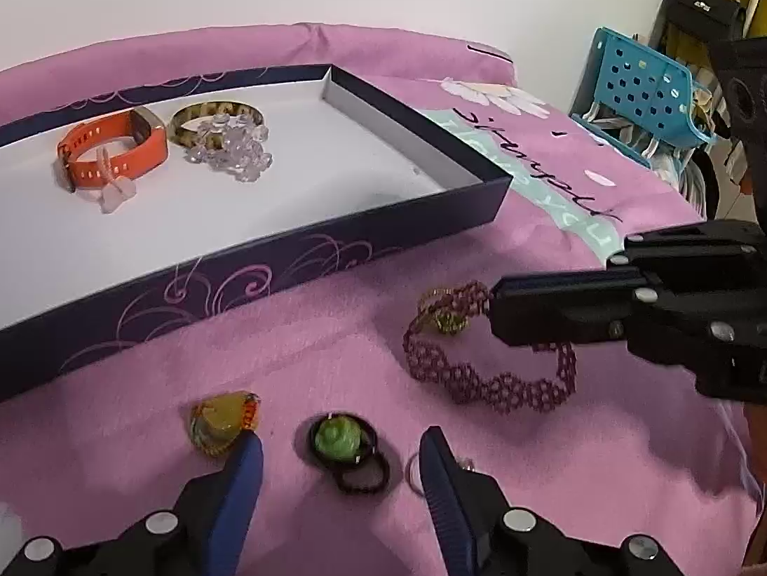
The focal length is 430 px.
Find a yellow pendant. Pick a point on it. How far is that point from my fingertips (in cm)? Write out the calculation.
Where the fingertips would meet: at (338, 446), depth: about 13.1 cm
Yellow pendant: at (225, 422), depth: about 12.0 cm
Ahead = object depth - fingertip depth = 12.0 - 13.1 = -1.1 cm
Right of the fingertips: about -3.3 cm
Down from the fingertips: about -0.9 cm
Total distance = sqrt(ahead^2 + right^2 + down^2) = sqrt((-1.1)^2 + (-3.3)^2 + (-0.9)^2) = 3.6 cm
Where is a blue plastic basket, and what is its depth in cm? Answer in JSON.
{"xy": [646, 94], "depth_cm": 55.3}
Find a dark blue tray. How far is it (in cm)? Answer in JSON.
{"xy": [209, 299], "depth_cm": 14.4}
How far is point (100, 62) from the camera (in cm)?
25.0
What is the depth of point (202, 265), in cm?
13.0
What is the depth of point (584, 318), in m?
0.110
